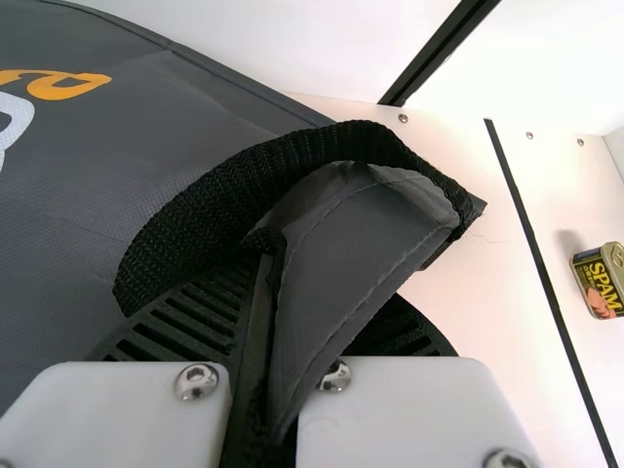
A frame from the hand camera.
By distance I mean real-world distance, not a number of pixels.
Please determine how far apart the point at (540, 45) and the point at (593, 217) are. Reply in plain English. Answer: I'd say 0.292 meters.
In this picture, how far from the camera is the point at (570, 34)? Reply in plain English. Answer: That's 0.438 meters.
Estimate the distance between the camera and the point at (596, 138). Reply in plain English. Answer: It's about 0.669 meters away.
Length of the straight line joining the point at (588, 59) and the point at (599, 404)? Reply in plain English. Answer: Best guess: 0.426 meters.
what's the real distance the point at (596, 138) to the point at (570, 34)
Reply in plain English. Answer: Estimated: 0.316 meters.
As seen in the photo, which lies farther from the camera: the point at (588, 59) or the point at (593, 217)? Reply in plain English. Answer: The point at (593, 217) is farther.
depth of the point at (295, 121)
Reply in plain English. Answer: The depth is 0.407 meters.
